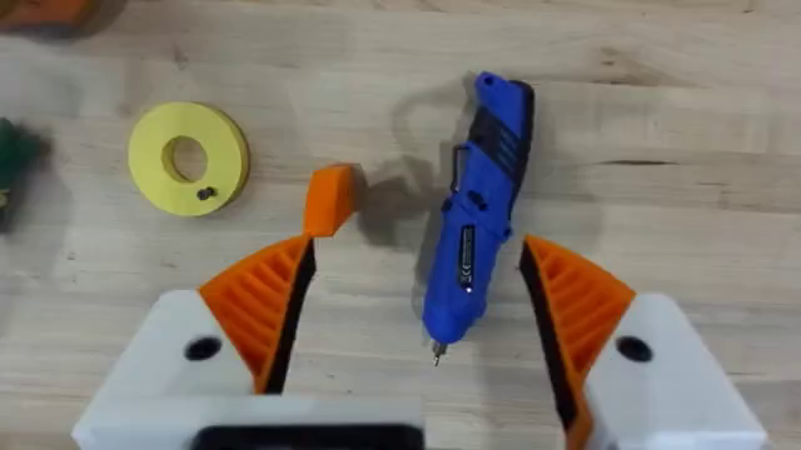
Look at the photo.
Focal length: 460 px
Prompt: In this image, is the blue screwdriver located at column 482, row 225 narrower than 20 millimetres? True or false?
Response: false

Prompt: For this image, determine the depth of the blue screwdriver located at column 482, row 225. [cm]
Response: 33.2 centimetres.

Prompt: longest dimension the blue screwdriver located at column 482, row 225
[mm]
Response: Estimated 201 millimetres.

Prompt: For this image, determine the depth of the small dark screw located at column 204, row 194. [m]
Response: 0.354 metres.

